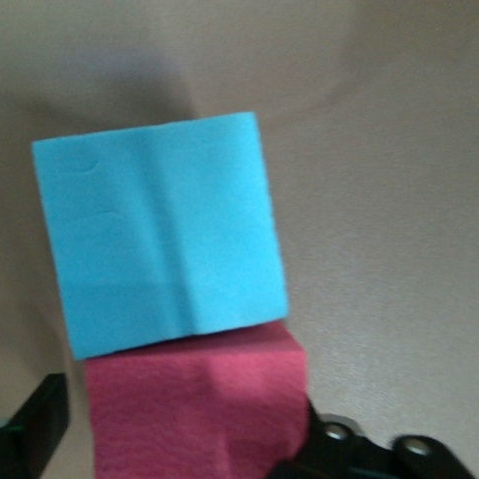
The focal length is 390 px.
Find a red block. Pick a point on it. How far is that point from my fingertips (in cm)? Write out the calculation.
Where the fingertips would meet: at (172, 381), depth ≈ 16.4 cm
Red block: at (212, 406), depth ≈ 10.4 cm
Ahead = object depth − fingertip depth = 10.4 − 16.4 = -6.0 cm
Right of the fingertips ≈ 1.5 cm
Down from the fingertips ≈ -1.5 cm
Total distance = √(ahead² + right² + down²) = √((-6.0)² + 1.5² + (-1.5)²) = 6.4 cm
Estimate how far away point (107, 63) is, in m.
0.163
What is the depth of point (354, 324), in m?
0.167
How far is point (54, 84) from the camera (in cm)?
16.4
